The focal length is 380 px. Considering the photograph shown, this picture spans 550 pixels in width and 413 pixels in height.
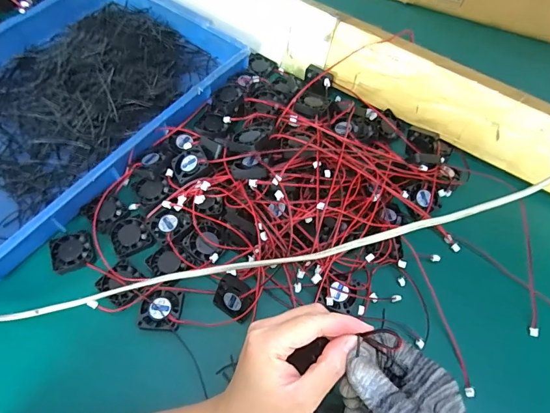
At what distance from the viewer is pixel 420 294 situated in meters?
0.40

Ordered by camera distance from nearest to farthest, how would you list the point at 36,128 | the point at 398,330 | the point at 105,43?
the point at 398,330, the point at 36,128, the point at 105,43

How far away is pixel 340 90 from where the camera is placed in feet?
1.81

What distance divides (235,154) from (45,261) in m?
0.23

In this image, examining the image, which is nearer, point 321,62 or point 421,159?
point 421,159

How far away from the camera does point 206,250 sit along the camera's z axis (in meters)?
0.42

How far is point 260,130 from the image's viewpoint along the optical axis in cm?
44.5

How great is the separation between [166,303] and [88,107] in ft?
0.88

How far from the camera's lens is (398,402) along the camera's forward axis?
234 millimetres

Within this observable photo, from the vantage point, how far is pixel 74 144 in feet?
1.58

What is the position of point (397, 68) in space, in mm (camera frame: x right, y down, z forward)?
(159, -179, 490)

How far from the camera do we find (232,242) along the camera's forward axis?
42.3 cm

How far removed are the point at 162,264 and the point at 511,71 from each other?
28.76 inches

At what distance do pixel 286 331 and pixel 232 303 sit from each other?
0.14 meters

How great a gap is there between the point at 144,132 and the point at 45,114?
139 millimetres

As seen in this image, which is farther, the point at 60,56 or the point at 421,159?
the point at 60,56

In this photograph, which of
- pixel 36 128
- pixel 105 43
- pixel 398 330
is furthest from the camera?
pixel 105 43

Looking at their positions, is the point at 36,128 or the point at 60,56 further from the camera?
the point at 60,56

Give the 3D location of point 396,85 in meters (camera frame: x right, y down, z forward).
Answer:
(0.162, -0.161, 0.504)

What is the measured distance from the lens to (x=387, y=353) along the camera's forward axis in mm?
265

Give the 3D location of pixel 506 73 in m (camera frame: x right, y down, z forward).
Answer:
(0.452, -0.260, 0.726)

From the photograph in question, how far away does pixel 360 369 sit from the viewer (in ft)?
0.82

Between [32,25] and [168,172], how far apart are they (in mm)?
334
